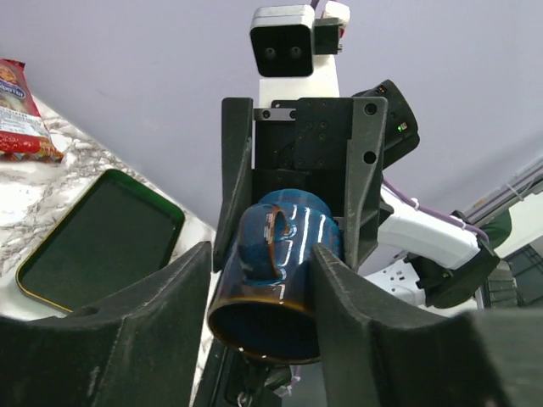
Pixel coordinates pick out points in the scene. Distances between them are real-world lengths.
The spot at (493, 301) from the spot at (287, 271), distance? A rough figure will do. Tell me briefly.
Around 66 cm, point to point.

The spot at (521, 116) from the spot at (529, 67), distance? A rough figure will do. Tell me briefly.
Around 9 cm, point to point.

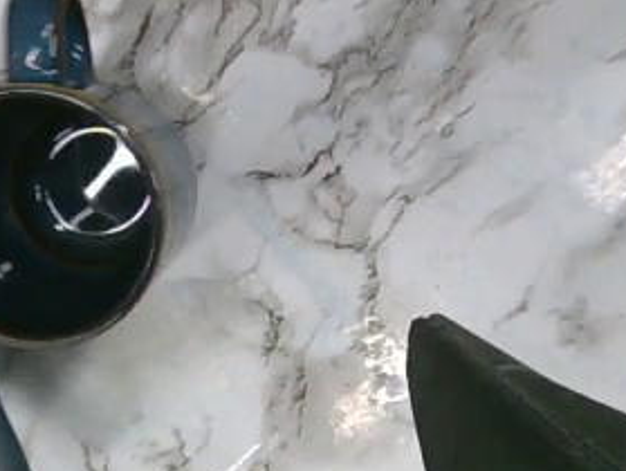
The spot at (218, 173) from the spot at (562, 422), distance? A rough figure will do. Tell me briefly.
Around 19 cm, point to point.

The spot at (454, 173) from the spot at (573, 10), distance? A rough figure will do. Tell me briefly.
Around 6 cm, point to point.

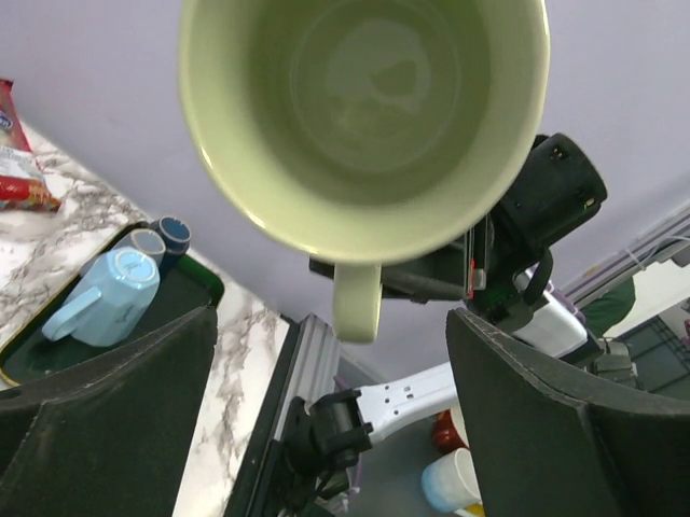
The spot at (253, 305) from the spot at (672, 36), distance? A rough figure will do. Tell me briefly.
Around 74 cm, point to point.

The spot at (559, 394) from the spot at (202, 33), distance? A rough figure will do. Tell me briefly.
Around 12 cm, point to point.

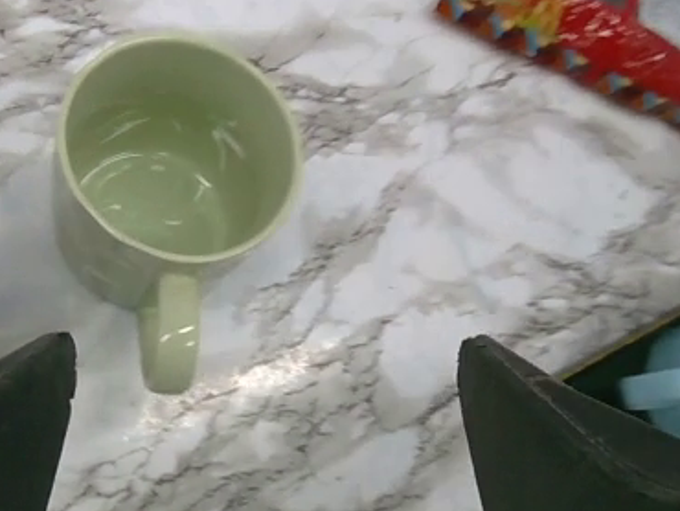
The spot at (271, 489) from the spot at (385, 480), distance? A rough figure will do. Tell me briefly.
Around 6 cm, point to point.

The spot at (254, 78) from the spot at (351, 74), distance? A rough figure will do. Tell me briefly.
Around 14 cm, point to point.

